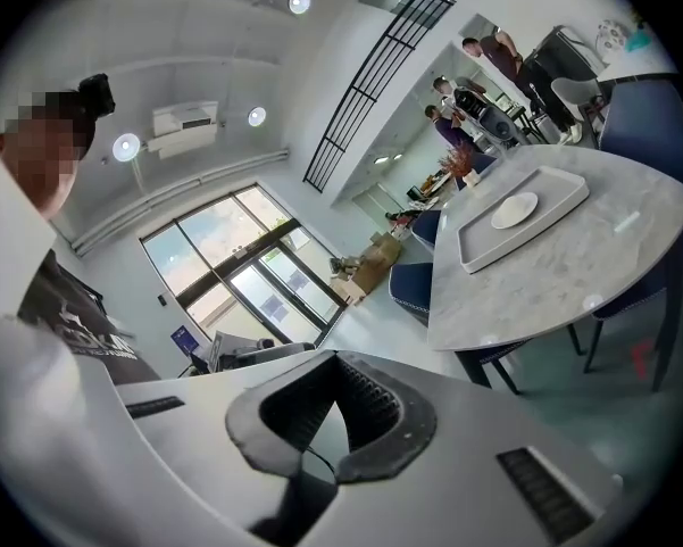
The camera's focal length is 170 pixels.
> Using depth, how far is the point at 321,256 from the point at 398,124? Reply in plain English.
It comes to 4.19 meters.
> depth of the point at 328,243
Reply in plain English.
It's 4.77 meters away.
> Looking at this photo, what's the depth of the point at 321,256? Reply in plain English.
Approximately 4.81 meters.
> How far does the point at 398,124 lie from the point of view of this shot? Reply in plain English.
Its depth is about 3.51 meters.
